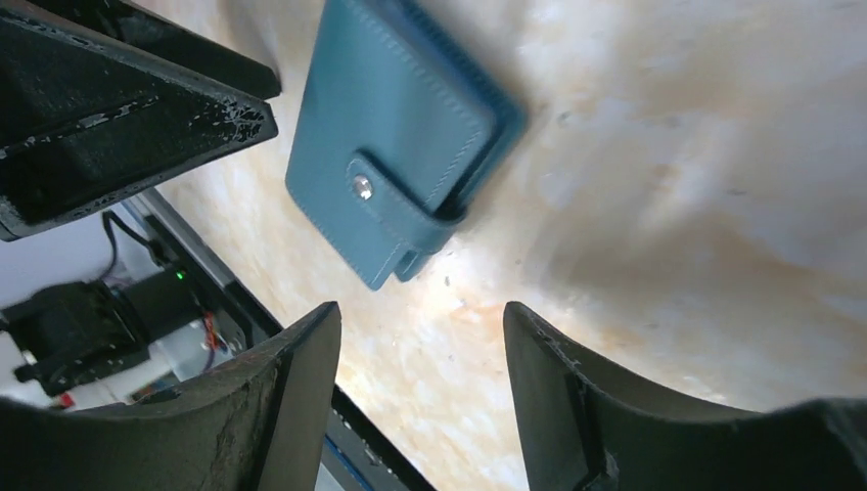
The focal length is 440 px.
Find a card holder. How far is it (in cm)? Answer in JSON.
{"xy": [410, 123], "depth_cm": 13.6}
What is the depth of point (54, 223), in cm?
13.8
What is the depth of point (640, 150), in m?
0.11
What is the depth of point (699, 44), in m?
0.10
